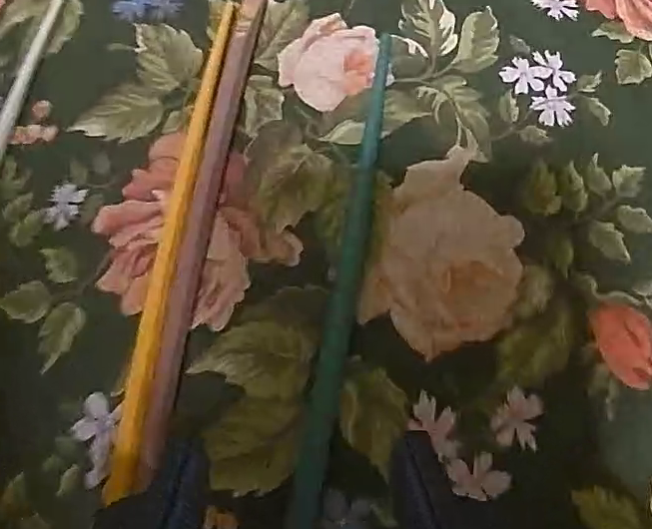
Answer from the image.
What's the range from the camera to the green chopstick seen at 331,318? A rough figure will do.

15 cm

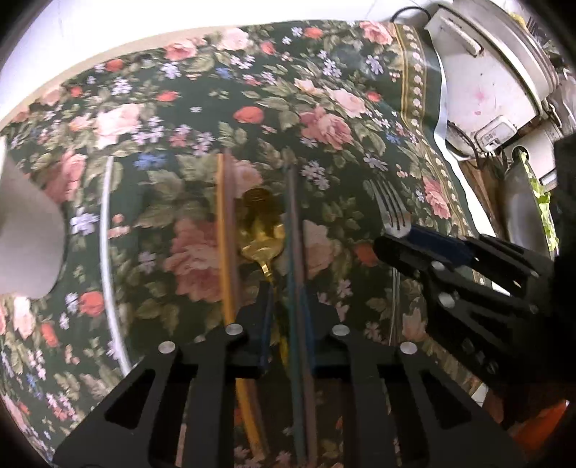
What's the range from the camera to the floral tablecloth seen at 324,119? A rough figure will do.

21 cm

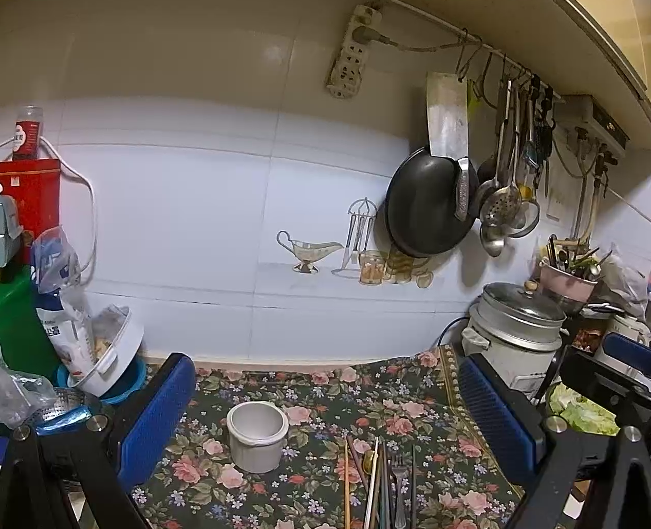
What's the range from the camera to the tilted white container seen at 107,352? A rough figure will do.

39 cm

